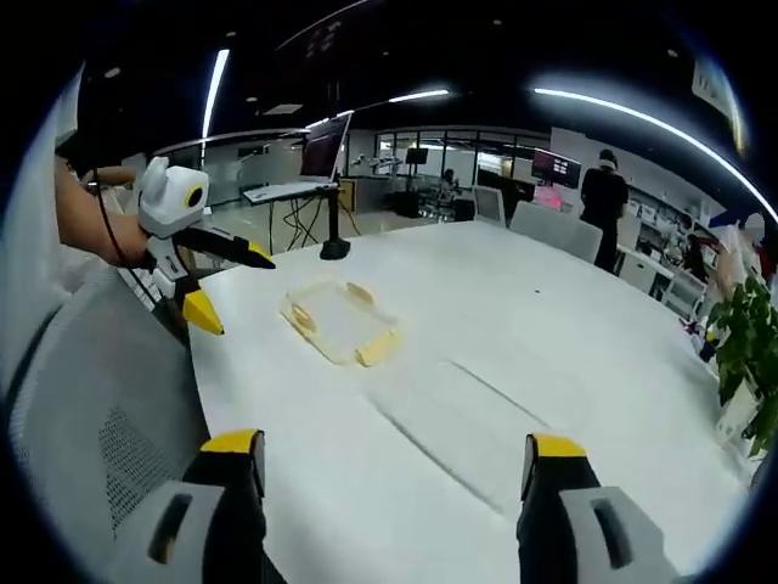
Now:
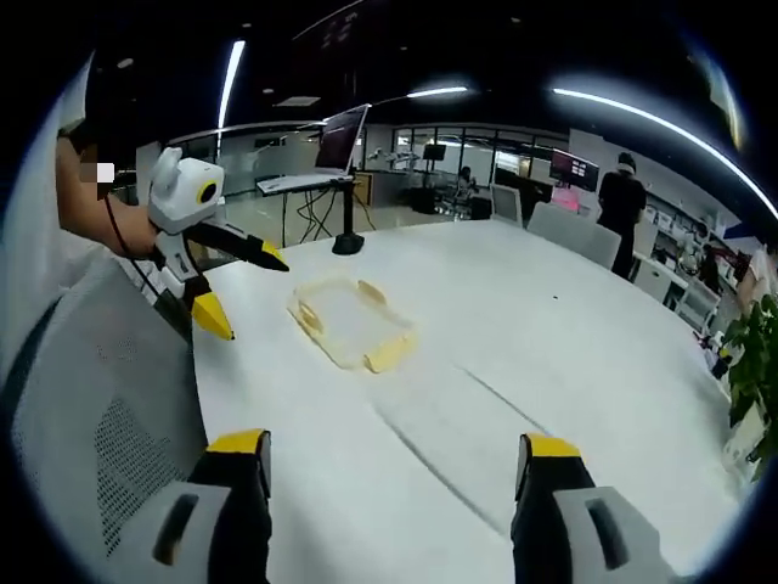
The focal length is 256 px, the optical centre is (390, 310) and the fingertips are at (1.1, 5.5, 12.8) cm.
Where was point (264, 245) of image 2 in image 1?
[250, 244]
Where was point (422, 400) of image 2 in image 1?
[414, 391]
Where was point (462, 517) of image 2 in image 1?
[465, 501]
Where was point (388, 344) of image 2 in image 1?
[377, 339]
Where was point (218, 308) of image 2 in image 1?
[208, 305]
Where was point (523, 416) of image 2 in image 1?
[517, 406]
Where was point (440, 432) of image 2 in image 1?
[434, 420]
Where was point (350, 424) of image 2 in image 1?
[345, 415]
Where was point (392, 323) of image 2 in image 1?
[379, 320]
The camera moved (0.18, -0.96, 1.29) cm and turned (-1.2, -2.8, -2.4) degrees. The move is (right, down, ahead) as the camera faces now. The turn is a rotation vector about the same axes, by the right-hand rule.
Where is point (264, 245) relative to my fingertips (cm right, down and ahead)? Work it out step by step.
Same point in image 1: (250, 244)
Lens distortion: too large to triangulate
Estimated depth ≈ 27.6 cm
Right of the camera ≈ -15.3 cm
Down from the camera ≈ -7.9 cm
From the fingertips = (right, down, depth) − fingertips = (-15.3, -7.9, 27.6) − (1.1, 5.5, 12.8) = (-16.4, -13.4, 14.8) cm
Would closing now pinch that exact spot? no
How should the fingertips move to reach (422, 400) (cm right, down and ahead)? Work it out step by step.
Same point in image 1: (414, 391)
Lens distortion: too large to triangulate
Estimated depth ≈ 23.6 cm
Right of the camera ≈ 3.1 cm
Down from the camera ≈ 8.7 cm
From the fingertips = (right, down, depth) − fingertips = (3.1, 8.7, 23.6) − (1.1, 5.5, 12.8) = (2.0, 3.2, 10.8) cm
Would closing now pinch that exact spot? no
